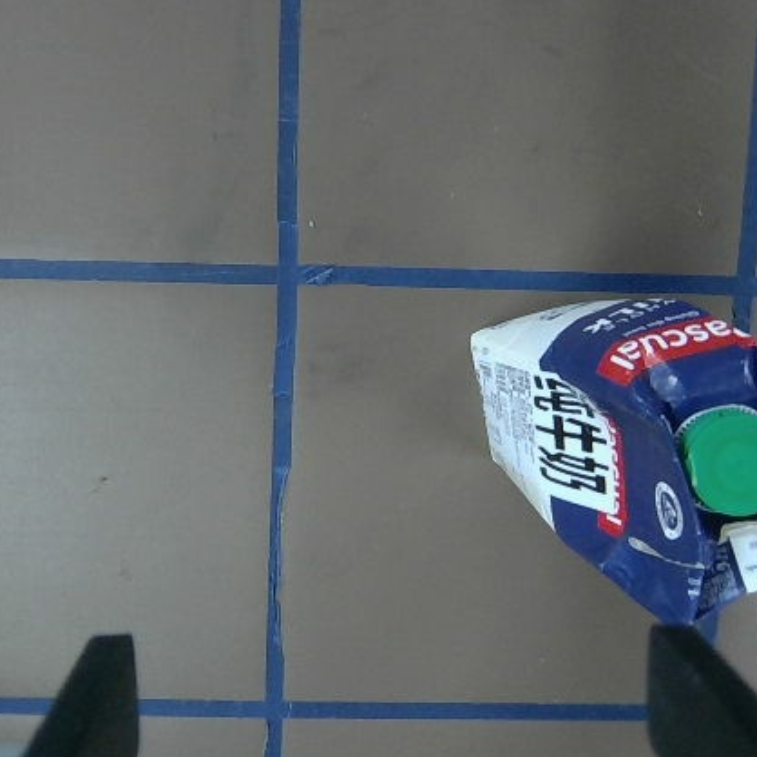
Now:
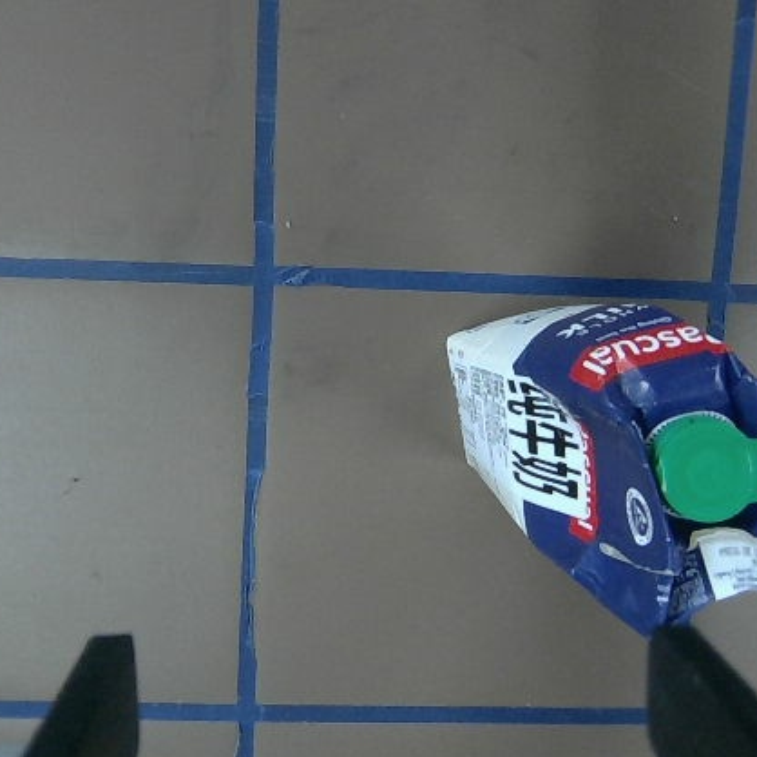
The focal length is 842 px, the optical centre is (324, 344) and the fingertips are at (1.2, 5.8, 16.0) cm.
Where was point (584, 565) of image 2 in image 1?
[613, 560]
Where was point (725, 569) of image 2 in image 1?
[756, 562]
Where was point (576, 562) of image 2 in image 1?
[605, 557]
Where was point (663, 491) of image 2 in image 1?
[693, 485]
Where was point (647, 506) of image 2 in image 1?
[677, 499]
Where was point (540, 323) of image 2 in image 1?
[566, 319]
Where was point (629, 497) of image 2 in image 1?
[658, 491]
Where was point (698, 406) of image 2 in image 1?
[727, 400]
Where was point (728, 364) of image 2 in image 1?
out of view
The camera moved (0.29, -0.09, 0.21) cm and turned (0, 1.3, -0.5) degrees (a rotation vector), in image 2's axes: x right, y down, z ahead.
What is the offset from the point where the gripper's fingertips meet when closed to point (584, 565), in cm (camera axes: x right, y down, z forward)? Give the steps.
Match in image 1: (613, 560)
Lens distortion: small
Without the rotation = (613, 560) rotated by (0, -1.3, 0.5) degrees = (590, 561)
Parallax in x = 590 - 584 = 6 px, too small to triangulate
Depth ≈ 28.9 cm
Right of the camera = (x - centre x) × depth / focal length = (584 - 324) × 28.9 / 842 = 8.9 cm
Down from the camera = (y - centre y) × depth / focal length = (565 - 344) × 28.9 / 842 = 7.6 cm
Offset = (right, down, depth) - fingertips = (8.9, 7.6, 28.9) - (1.2, 5.8, 16.0) = (7.7, 1.8, 12.9) cm
Is that point where the fingertips would close? no
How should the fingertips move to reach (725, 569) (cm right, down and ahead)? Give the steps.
Match in image 1: (756, 562)
Lens distortion: small
Without the rotation = (756, 562) rotated by (0, -1.3, 0.5) degrees = (730, 563)
Parallax in y = 563 - 569 = -6 px, too small to triangulate
Depth ≈ 25.0 cm
Right of the camera = (x - centre x) × depth / focal length = (725 - 324) × 25.0 / 842 = 11.9 cm
Down from the camera = (y - centre y) × depth / focal length = (569 - 344) × 25.0 / 842 = 6.7 cm
Offset = (right, down, depth) - fingertips = (11.9, 6.7, 25.0) - (1.2, 5.8, 16.0) = (10.7, 0.9, 9.0) cm
Is that point where the fingertips would close? no
